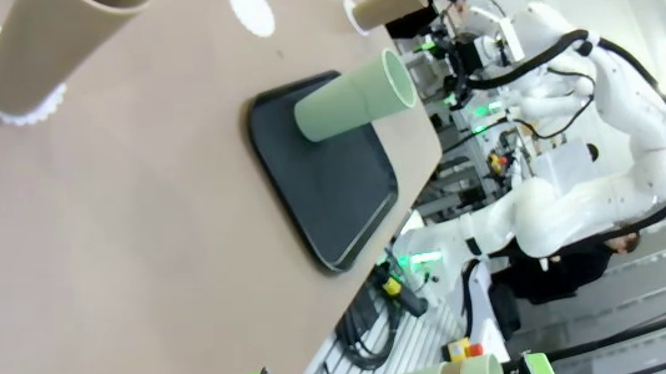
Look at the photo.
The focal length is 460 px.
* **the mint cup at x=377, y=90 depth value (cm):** 57
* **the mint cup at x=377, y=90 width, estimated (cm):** 7
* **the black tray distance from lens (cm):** 68
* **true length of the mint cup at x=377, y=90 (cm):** 17
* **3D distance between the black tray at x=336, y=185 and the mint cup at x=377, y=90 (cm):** 17
